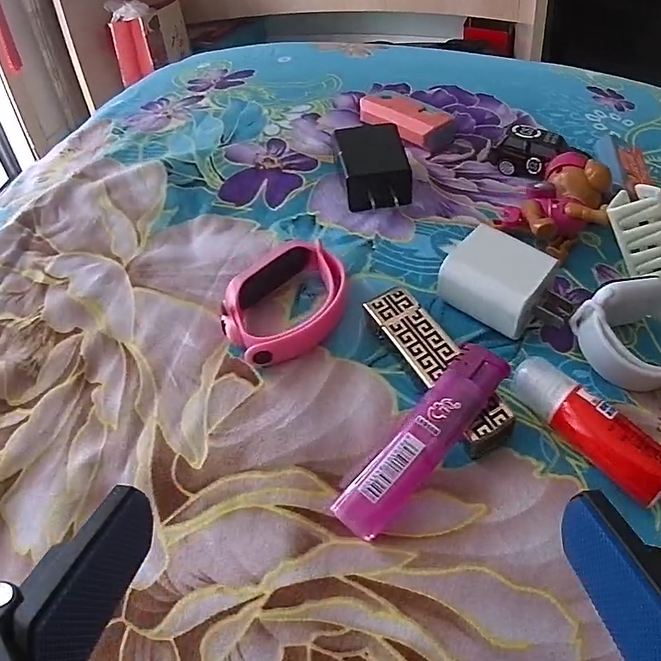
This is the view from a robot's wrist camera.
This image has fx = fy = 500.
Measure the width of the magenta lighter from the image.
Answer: Probably around 1.9 cm.
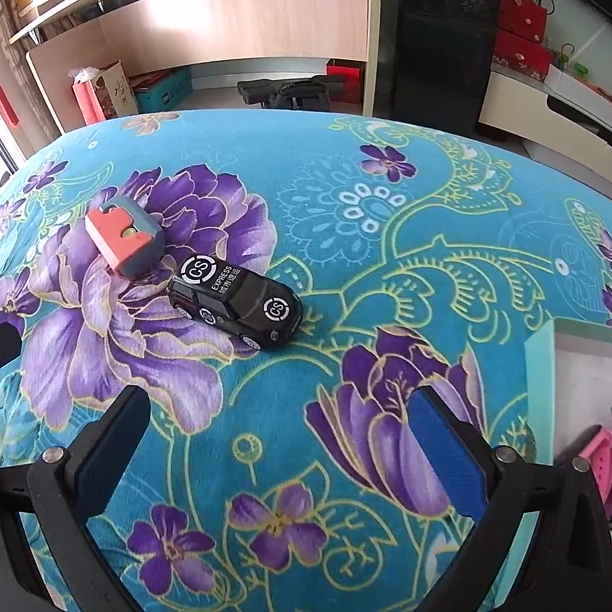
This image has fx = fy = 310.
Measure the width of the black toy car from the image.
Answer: Probably around 3.1 cm.
